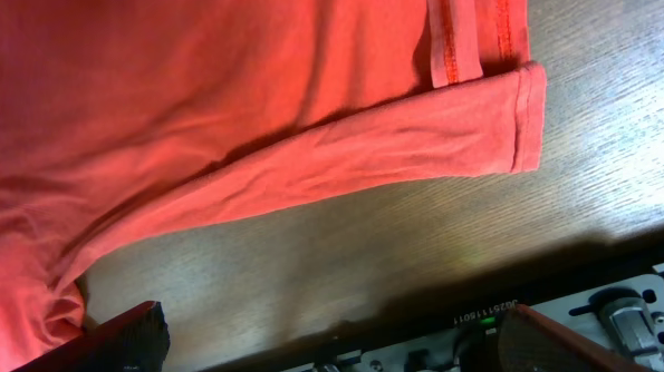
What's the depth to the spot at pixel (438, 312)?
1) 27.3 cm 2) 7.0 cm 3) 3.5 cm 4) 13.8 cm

1)

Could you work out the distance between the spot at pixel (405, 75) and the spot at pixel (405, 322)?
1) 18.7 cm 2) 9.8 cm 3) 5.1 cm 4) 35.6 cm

1)

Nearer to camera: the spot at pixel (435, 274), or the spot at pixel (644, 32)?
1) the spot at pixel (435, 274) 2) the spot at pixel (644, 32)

2)

